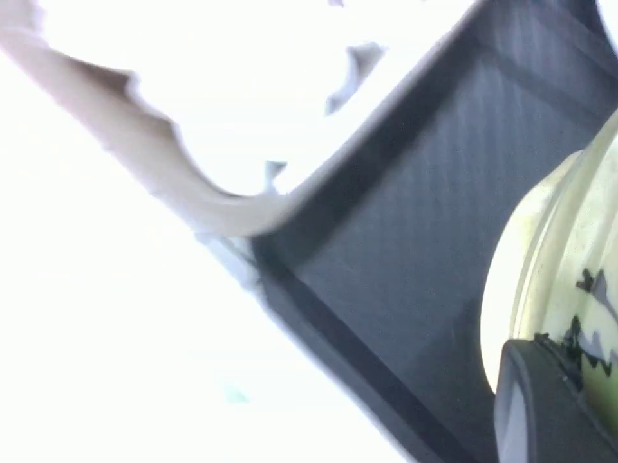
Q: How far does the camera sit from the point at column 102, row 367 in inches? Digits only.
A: 13.8
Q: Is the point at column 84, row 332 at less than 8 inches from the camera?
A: no
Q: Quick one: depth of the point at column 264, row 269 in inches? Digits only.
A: 13.5
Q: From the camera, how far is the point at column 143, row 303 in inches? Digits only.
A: 13.7
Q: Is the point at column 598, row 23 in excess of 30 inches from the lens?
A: no
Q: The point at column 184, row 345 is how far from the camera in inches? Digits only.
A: 13.6
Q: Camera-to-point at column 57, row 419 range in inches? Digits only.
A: 13.8
